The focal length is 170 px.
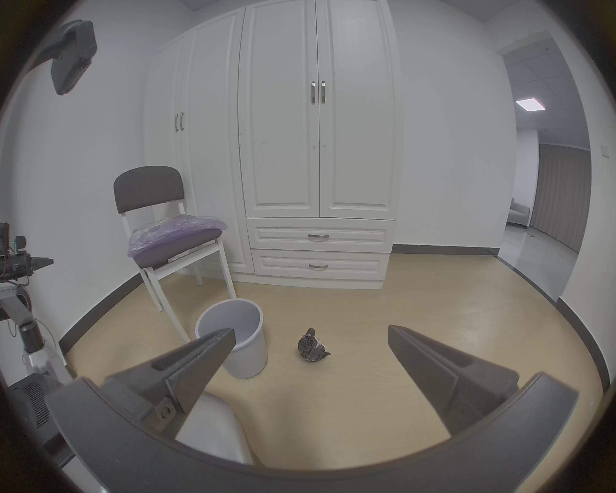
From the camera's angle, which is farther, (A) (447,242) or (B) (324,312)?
(A) (447,242)

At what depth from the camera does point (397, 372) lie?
1.628 ft

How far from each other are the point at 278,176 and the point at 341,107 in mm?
437

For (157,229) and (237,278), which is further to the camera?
(237,278)

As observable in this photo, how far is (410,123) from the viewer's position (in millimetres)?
986

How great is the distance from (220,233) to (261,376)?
62.6cm

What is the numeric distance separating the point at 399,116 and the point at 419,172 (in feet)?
2.46

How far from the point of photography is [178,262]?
0.55 meters

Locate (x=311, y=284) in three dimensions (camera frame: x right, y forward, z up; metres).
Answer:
(0.025, 1.012, -0.229)

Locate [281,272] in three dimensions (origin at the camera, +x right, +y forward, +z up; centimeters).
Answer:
(-16.0, 99.2, -15.1)

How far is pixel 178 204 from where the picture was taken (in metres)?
0.80

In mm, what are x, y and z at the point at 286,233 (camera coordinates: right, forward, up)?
(-110, 878, 72)

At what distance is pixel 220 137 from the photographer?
701 mm

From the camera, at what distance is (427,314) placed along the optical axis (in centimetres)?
74.7

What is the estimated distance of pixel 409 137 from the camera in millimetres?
1037

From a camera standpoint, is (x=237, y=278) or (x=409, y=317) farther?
(x=237, y=278)

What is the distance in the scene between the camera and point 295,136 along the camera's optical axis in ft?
2.23

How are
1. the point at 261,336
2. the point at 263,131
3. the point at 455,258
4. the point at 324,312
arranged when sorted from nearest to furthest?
the point at 261,336 < the point at 263,131 < the point at 324,312 < the point at 455,258

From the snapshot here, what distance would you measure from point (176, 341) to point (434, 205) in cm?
202.6

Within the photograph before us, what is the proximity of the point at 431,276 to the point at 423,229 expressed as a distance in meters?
0.48

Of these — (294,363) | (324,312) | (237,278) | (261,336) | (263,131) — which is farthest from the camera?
(237,278)

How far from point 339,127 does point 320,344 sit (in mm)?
898

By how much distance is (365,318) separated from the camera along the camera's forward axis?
30.41 inches
